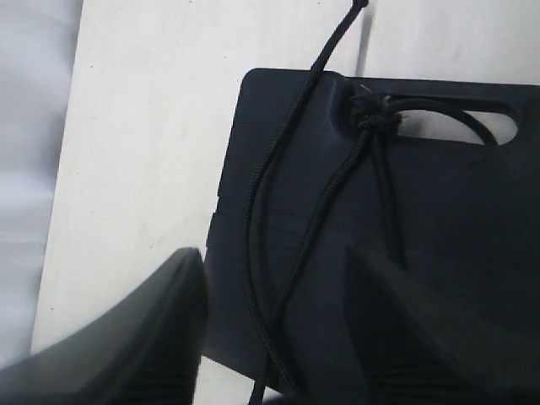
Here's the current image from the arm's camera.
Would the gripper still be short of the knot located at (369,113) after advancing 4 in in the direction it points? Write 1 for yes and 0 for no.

1

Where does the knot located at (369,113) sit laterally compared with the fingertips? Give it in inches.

That's 2.3 in right.

